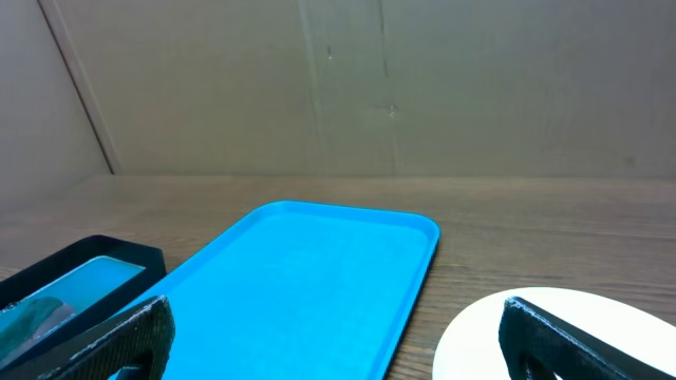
Seen from the camera, point 456,20 lies at a depth of 50.0 centimeters.
Comparing how far point 70,15 and point 600,49 are from the camera, the farther is point 70,15.
The image puts point 475,190 at a depth of 53.7 centimeters.
From the viewpoint of this photo, point 248,44 is 64.6 centimeters away.
The camera is separated from point 127,26 by 74.1 centimeters.
